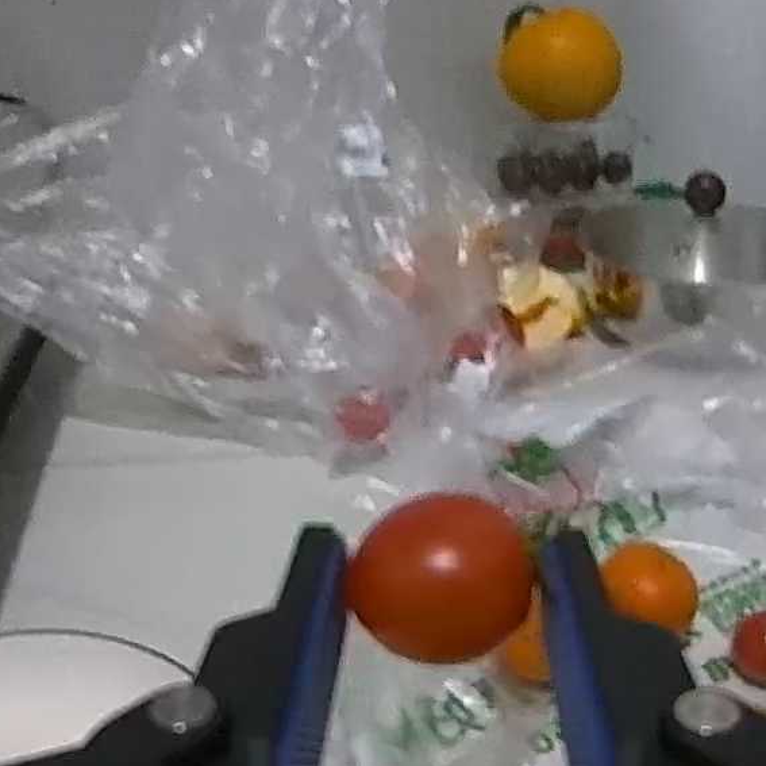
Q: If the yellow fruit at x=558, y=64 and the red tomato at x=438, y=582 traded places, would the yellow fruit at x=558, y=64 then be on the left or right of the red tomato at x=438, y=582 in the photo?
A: left
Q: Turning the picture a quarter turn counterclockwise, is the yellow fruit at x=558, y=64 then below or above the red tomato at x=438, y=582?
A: above
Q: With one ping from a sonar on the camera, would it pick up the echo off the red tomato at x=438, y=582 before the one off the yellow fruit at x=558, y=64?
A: yes
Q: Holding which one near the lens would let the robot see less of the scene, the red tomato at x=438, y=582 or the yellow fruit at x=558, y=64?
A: the yellow fruit
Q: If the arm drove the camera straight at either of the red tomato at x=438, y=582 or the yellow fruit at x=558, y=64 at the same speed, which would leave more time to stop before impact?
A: the yellow fruit
